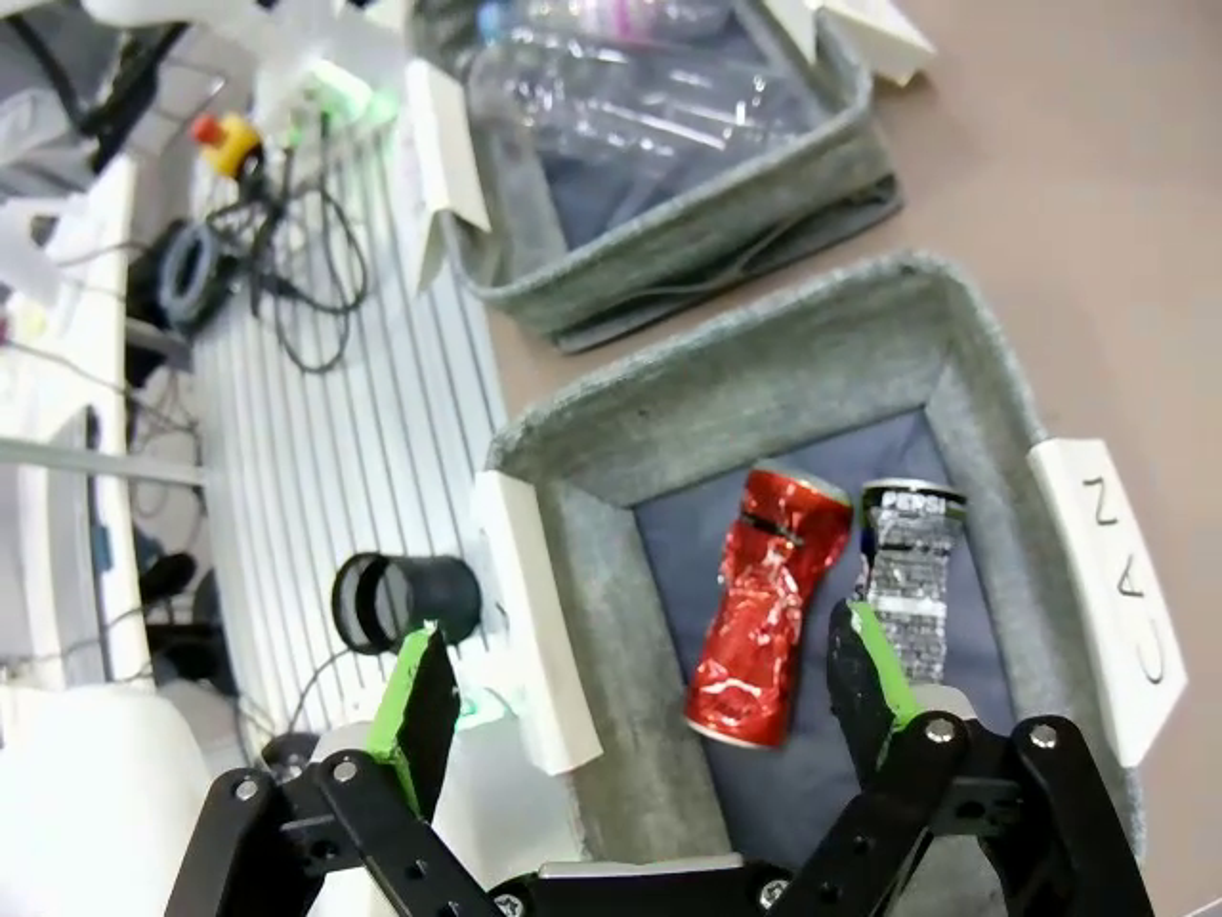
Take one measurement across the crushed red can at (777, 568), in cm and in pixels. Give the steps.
Real size ~ 12.4 cm
Endpoints: (723, 739), (807, 475)
Size in the image = sqrt((807 - 723)**2 + (739 - 475)**2) = 277 px
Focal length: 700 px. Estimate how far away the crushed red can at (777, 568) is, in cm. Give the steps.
Distance = focal length * real size / size in the image = 700 * 12.4 / 277 = 31.3 cm
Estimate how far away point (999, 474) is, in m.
0.292
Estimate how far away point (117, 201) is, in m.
0.743
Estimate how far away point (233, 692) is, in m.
0.693
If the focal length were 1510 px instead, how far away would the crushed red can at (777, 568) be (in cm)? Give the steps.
Distance = focal length * real size / size in the image = 1510 * 12.4 / 277 = 67.6 cm
